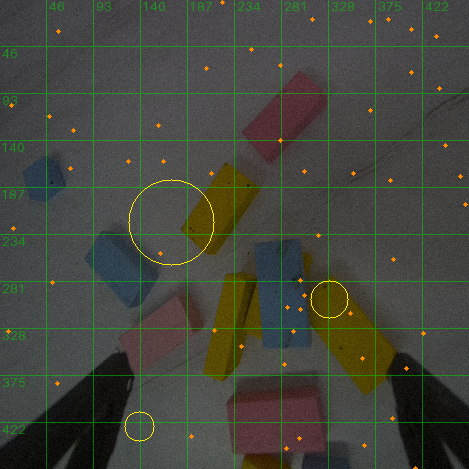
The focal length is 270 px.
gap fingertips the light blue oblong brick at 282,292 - 0.07 m
